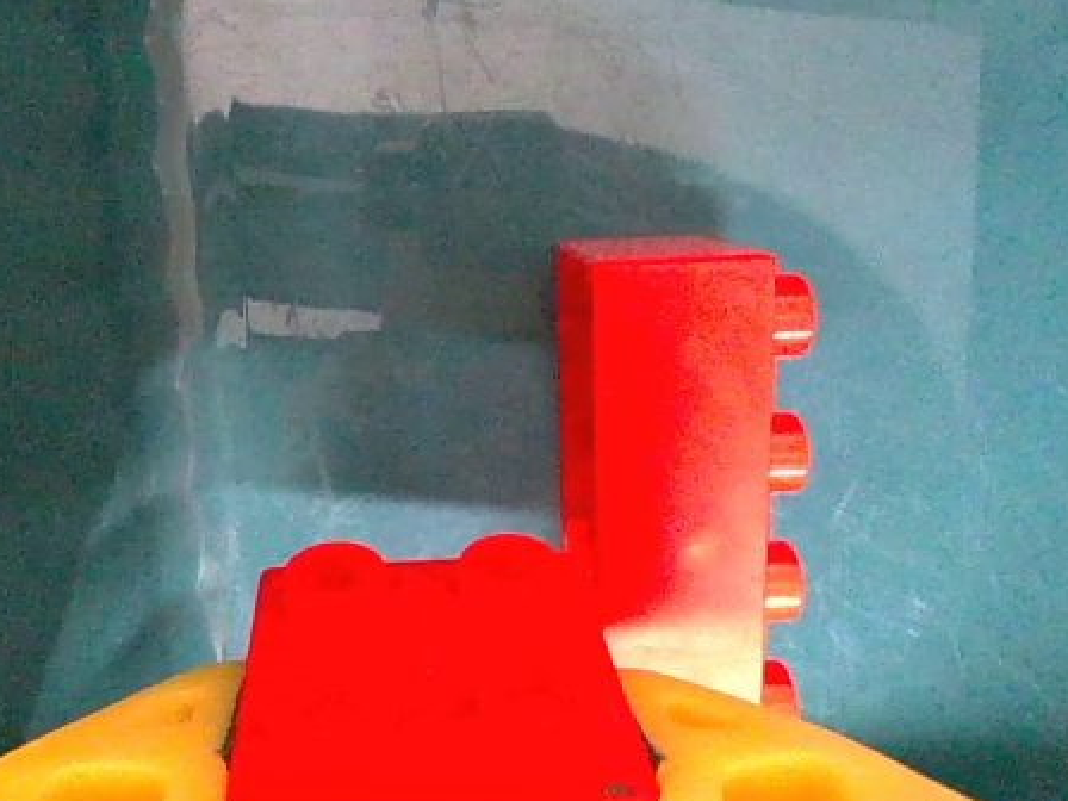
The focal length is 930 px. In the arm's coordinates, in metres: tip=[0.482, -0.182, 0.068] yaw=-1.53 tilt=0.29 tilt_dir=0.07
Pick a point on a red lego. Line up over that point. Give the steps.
Red lego: pixel (442, 778)
Going straight down, the gripper lands at: (433, 720)
Error right in the picture ≈ 0.000 m
Error up in the picture ≈ 0.010 m, ignoring height (the point only appears below the landing spot because of the viewpoint)
Picture right, in the arm's axes = (cos(yaw), sin(yaw)) = (cos(-1.53), sin(-1.53)) = (0.041, -0.999)
Picture up, in the arm's axes = (-sin(yaw), cos(yaw)) = (0.999, 0.041)
Move = error right × picture right + error up × picture up = 0.000 × (0.041, -0.999) + 0.010 × (0.999, 0.041) = (0.010, 0.000) m
Goal = tip + move = (0.482, -0.182) + (0.010, 0.000) = (0.492, -0.182) m
Length of the move = √(0.010² + 0.000²) = 0.010 m
Lined up to begin with (within 0.02 m)? 0.010 < 0.02, so yes
